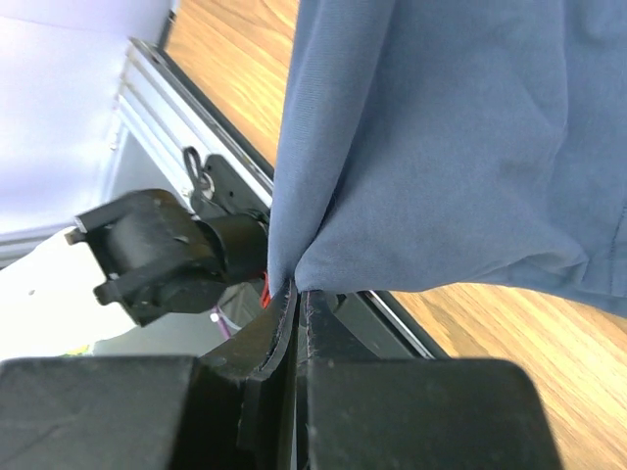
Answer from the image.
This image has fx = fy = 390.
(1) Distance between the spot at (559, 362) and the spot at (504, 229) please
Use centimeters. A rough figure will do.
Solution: 10 cm
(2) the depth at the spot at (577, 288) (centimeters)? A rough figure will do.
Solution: Somewhere near 21 cm.
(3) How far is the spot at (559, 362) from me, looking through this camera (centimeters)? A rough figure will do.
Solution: Somewhere near 23 cm.
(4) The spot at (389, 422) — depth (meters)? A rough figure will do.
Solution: The spot at (389, 422) sits about 0.03 m away.
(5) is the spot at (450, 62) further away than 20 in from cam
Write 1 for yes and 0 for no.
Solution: 0
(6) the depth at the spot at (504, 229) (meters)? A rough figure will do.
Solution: That's 0.20 m.
